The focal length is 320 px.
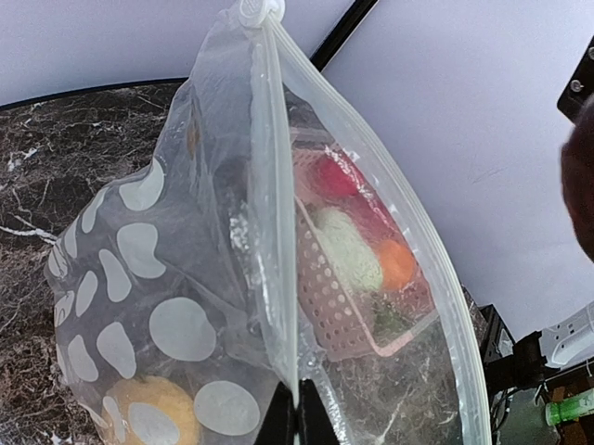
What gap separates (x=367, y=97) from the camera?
688mm

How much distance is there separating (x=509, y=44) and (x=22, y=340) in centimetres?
83.6

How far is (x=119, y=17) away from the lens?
0.321m

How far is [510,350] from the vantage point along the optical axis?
57.4 centimetres

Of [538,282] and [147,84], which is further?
[538,282]

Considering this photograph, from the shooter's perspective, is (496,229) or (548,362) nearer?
(548,362)

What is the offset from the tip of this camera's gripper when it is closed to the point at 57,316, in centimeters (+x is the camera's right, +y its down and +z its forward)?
(-20.3, 2.6, 12.5)

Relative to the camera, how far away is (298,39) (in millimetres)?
612

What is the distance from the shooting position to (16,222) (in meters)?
0.232

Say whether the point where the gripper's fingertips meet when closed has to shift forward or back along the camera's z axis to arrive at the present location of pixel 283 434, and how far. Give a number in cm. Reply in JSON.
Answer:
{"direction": "back", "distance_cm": 3.0}

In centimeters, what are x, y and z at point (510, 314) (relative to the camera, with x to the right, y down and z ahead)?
(52.6, 21.5, 60.7)

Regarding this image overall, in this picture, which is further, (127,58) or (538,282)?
(538,282)

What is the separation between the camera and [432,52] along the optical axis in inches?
22.01

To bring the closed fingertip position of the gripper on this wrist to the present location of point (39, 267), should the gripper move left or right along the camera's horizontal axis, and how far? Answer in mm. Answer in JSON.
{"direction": "left", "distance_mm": 232}

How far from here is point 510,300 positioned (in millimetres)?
602

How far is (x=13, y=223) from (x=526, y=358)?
71.0 cm

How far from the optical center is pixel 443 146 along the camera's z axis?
2.014 ft

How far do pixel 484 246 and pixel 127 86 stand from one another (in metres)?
0.751

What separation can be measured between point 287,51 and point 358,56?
2.243 feet

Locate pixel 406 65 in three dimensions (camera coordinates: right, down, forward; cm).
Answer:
(25.7, -34.5, 60.3)

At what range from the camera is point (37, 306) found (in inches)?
8.34

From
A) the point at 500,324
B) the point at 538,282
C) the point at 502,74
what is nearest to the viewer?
the point at 502,74

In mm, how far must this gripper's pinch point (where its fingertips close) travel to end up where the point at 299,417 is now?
21

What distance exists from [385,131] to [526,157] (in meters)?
0.323

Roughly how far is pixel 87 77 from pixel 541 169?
0.813m

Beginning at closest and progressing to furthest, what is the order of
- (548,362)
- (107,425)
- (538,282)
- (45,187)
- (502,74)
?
(107,425) < (45,187) < (548,362) < (502,74) < (538,282)

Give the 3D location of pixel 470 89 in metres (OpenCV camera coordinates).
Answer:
(0.368, -0.273, 0.537)
